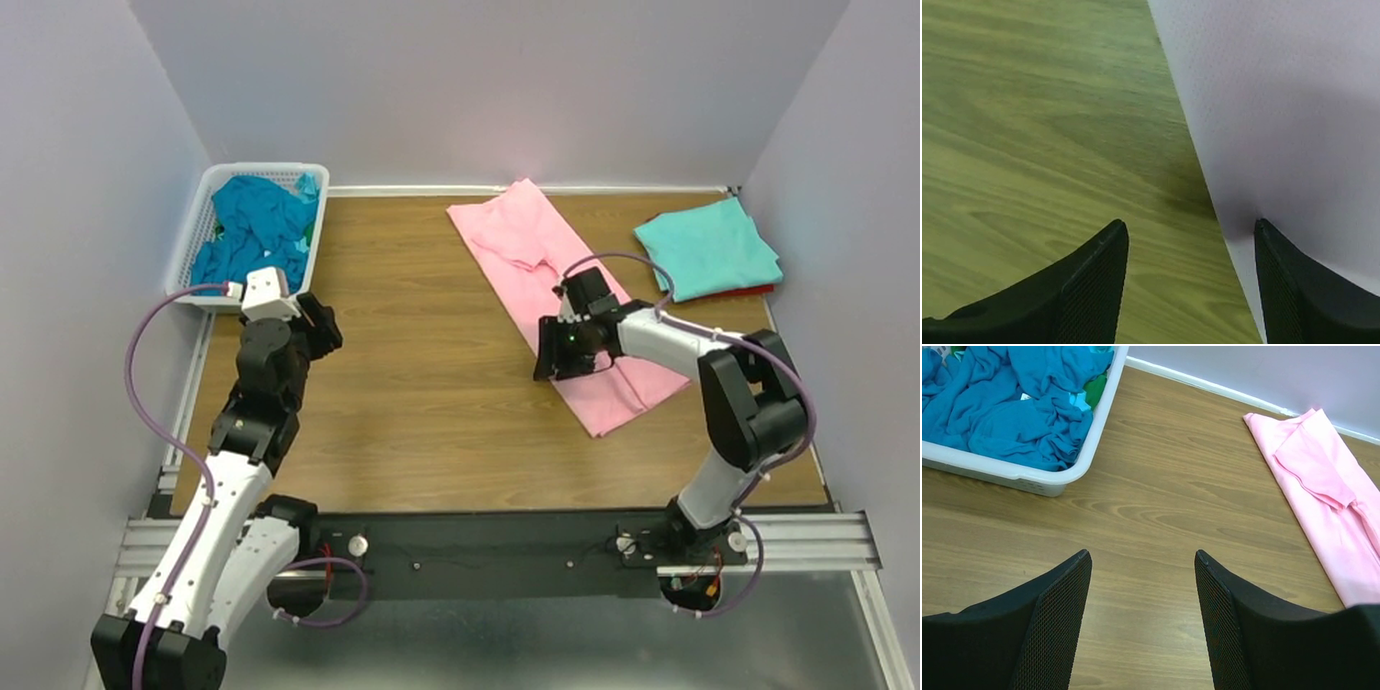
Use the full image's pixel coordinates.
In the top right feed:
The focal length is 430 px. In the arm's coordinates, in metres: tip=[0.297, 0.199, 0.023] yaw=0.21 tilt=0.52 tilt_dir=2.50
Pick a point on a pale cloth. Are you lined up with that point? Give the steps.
Pale cloth: at (1346, 71)
Going straight down, the gripper lands at: (1199, 212)
Error right in the picture: about 0.045 m
Error up in the picture: about 0.056 m
Picture right, in the arm's axes = (cos(yaw), sin(yaw)) = (cos(0.21), sin(0.21)) = (0.978, 0.208)
Picture up, in the arm's axes = (-sin(yaw), cos(yaw)) = (-0.208, 0.978)
Move = error right * picture right + error up * picture up = 0.045 * (0.978, 0.208) + 0.056 * (-0.208, 0.978) = (0.032, 0.064) m
New position = tip + move = (0.297, 0.199) + (0.032, 0.064) = (0.329, 0.263) m
Distance to move = sqrt(0.032^2 + 0.064^2) = 0.072 m
Lined up (within 0.02 m)? 0.072 >= 0.02, so no
